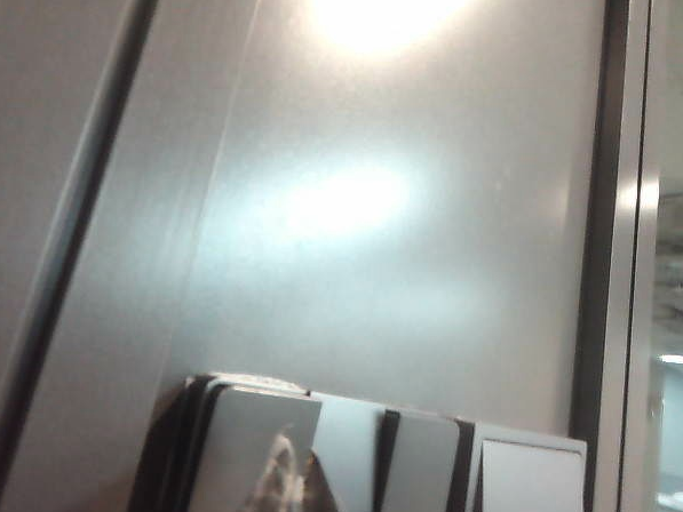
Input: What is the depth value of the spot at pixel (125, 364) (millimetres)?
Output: Approximately 107 mm.
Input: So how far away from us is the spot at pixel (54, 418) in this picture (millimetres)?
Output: Depth: 96 mm.
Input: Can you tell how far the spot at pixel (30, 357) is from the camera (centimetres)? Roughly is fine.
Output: It's roughly 10 cm from the lens.
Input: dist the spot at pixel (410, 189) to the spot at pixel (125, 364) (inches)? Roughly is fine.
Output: About 5 in, straight-line.
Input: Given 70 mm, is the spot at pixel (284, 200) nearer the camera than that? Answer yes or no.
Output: No.
